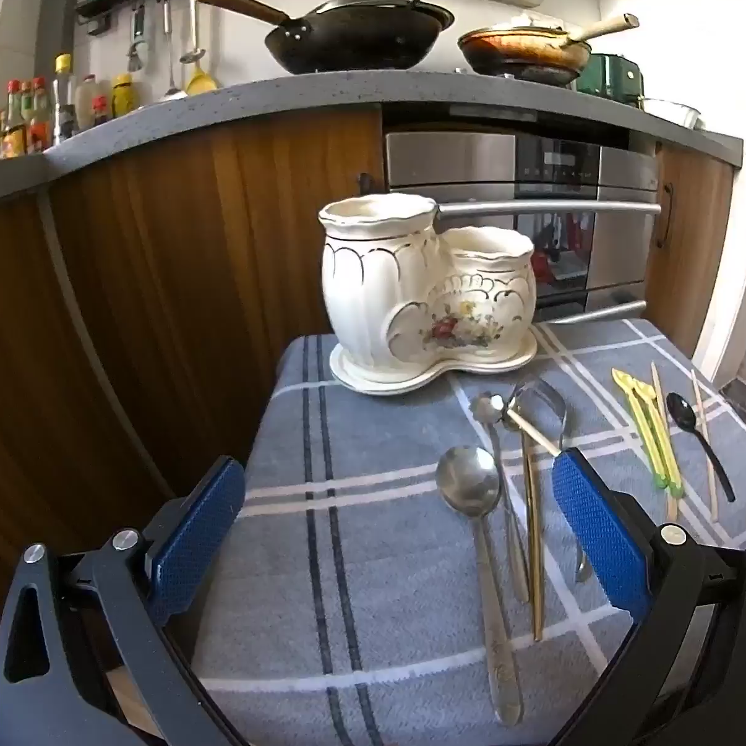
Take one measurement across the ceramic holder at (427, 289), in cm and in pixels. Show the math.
Physical span ≈ 16.7 cm
Edge pixels: (323, 298), (536, 283)
Span in the image = √((536 - 323)² + (298 - 283)²) = 214 px
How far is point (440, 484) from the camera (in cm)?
23.4
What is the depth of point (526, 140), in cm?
49.9
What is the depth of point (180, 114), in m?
0.32
